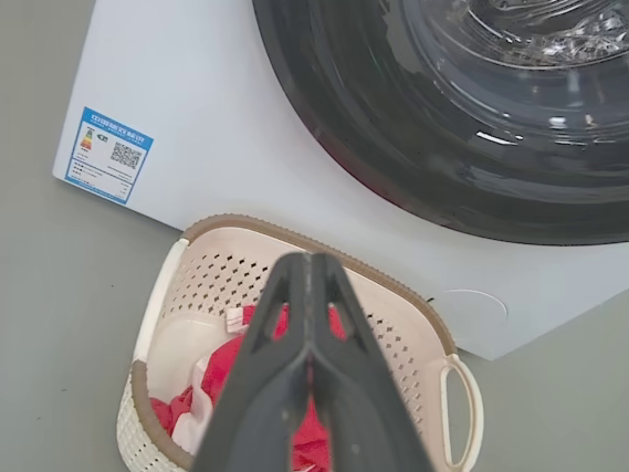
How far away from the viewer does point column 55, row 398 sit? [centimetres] 48.6 centimetres
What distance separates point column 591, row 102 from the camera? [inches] 18.0 inches
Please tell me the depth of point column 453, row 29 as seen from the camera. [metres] 0.428 metres
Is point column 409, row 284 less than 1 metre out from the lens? yep
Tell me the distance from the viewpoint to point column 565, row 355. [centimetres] 91.1 centimetres
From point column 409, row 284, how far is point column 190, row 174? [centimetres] 28.0 centimetres
